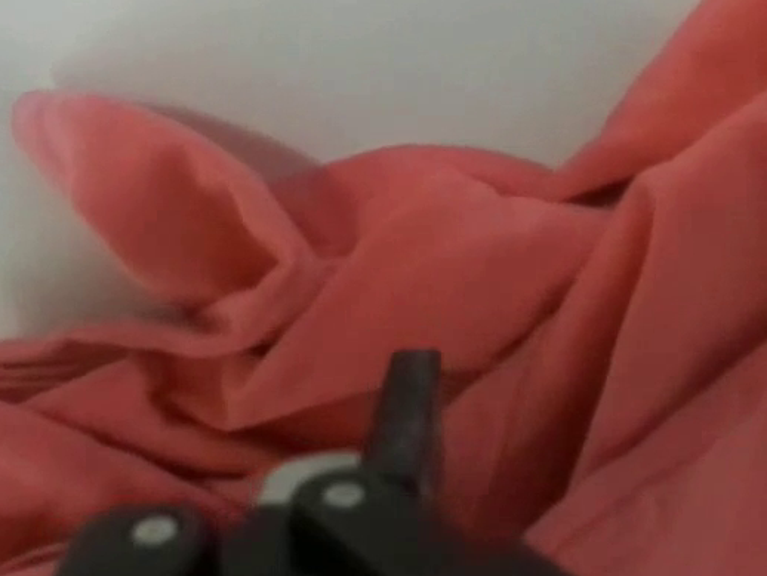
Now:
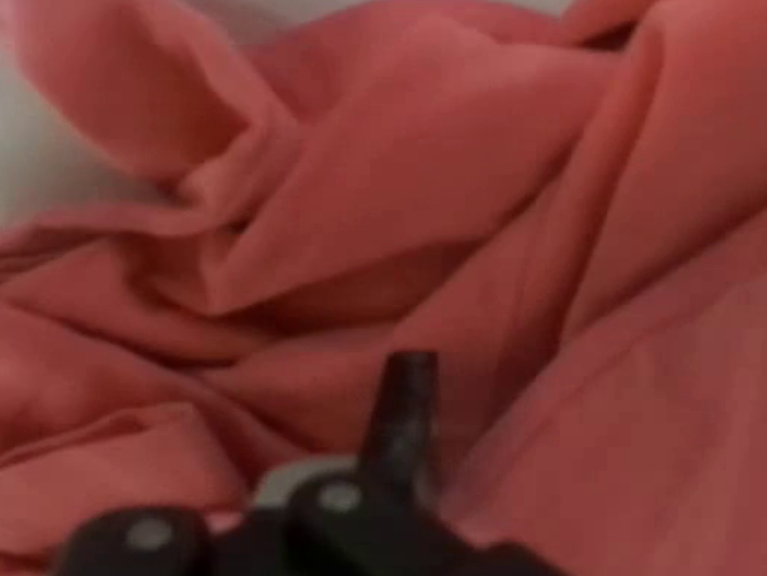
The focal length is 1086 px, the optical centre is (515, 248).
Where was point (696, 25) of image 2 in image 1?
[681, 189]
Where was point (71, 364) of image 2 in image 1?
[93, 473]
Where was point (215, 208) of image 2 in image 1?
[240, 333]
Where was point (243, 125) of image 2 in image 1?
[273, 260]
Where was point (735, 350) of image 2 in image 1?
[703, 481]
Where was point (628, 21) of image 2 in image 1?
[617, 182]
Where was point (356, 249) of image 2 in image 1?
[362, 377]
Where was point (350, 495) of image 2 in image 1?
on the gripper
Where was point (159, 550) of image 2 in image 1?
on the gripper
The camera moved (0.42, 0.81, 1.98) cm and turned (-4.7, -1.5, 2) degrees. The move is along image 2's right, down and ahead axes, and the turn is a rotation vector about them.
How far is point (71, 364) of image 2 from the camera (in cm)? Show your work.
Same point in image 1: (93, 473)
Lens distortion: small
Without the rotation = (93, 473) rotated by (4.7, 1.5, -2) degrees = (137, 393)
Shift in x = 137 - 71 = 66 px
Pixels from centre = 137 - 515 = -378 px
Depth = (focal length · move right - pixels from centre · move ahead) / shift = (1086 · 0.42 - (-378) · 1.98) / 66 = (456.12 - (-748.44)) / 66 = 1204.56 / 66 = 18.3 cm
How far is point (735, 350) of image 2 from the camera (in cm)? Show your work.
Same point in image 1: (703, 481)
Lens distortion: small
Without the rotation = (703, 481) rotated by (4.7, 1.5, -2) degrees = (736, 383)
Shift in y = 383 - 350 = 33 px
Pixels from centre = 383 - 248 = 135 px
Depth = (focal length · move down - pixels from centre · move ahead) / shift = (1086 · 0.81 - 135 · 1.98) / 33 = (879.66 - 267.3) / 33 = 612.36 / 33 = 18.6 cm
